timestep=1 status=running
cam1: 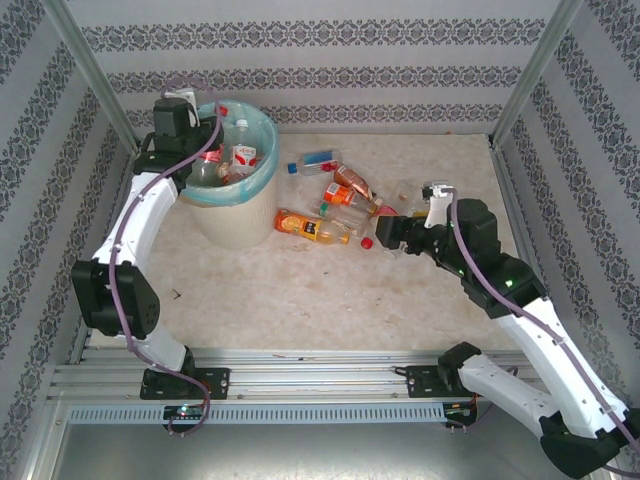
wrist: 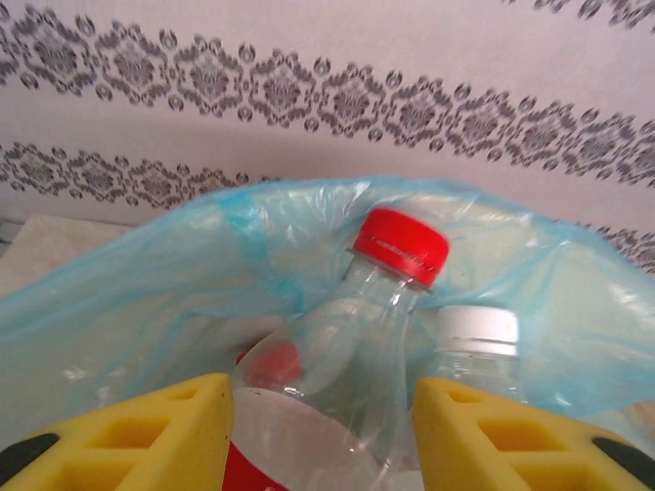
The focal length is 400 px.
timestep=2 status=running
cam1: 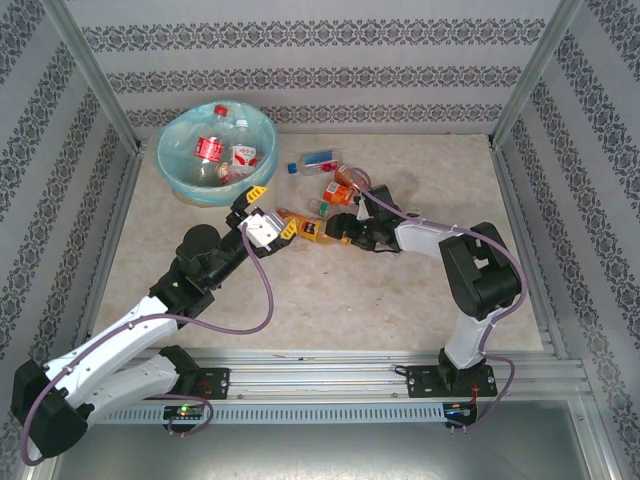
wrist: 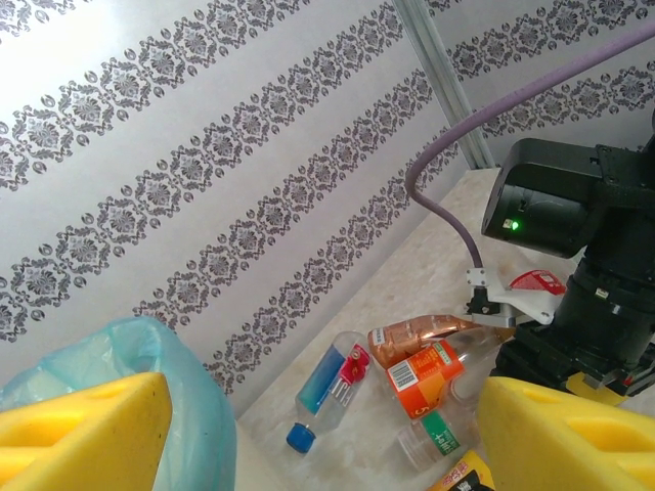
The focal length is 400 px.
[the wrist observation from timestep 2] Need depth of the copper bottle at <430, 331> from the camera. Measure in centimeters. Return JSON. {"result_cm": 47.1}
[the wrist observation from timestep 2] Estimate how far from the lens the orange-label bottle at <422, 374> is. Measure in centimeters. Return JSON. {"result_cm": 42.1}
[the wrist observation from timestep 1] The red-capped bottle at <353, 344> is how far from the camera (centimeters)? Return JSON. {"result_cm": 13.8}
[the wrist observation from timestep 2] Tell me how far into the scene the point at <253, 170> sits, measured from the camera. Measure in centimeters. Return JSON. {"result_cm": 62.9}
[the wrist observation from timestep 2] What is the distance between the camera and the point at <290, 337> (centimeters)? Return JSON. {"result_cm": 67.9}
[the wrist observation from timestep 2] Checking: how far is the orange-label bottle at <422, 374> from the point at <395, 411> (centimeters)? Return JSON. {"result_cm": 8.2}
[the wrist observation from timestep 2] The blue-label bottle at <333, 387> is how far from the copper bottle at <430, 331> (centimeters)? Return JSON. {"result_cm": 14.0}
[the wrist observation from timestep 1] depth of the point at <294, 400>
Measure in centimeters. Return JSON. {"result_cm": 13.2}
